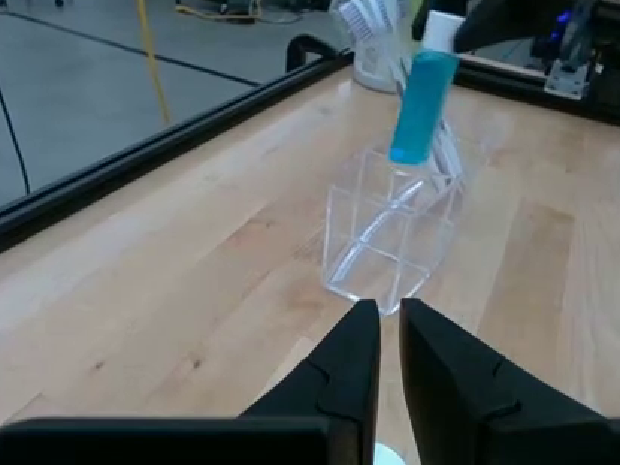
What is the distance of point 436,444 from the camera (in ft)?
0.25

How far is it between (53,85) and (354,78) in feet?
8.93

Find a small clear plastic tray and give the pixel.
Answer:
(390, 241)

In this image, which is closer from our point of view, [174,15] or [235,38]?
[235,38]

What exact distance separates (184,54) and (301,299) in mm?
3452

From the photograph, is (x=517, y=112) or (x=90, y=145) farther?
(x=90, y=145)

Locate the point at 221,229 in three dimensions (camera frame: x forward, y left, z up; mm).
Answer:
(370, 66, 2)

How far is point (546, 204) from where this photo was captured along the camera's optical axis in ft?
1.43

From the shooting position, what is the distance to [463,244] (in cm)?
37.6

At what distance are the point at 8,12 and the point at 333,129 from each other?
442.7 centimetres

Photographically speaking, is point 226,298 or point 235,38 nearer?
point 226,298

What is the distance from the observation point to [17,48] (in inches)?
129.48

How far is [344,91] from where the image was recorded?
2.057 feet

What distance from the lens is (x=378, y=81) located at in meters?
0.63

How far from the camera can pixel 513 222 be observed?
1.336 feet

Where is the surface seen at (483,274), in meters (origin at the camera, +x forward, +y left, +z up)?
(0.348, -0.128, -0.031)

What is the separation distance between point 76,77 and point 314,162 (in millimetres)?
2985

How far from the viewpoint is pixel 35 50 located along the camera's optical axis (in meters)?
3.29
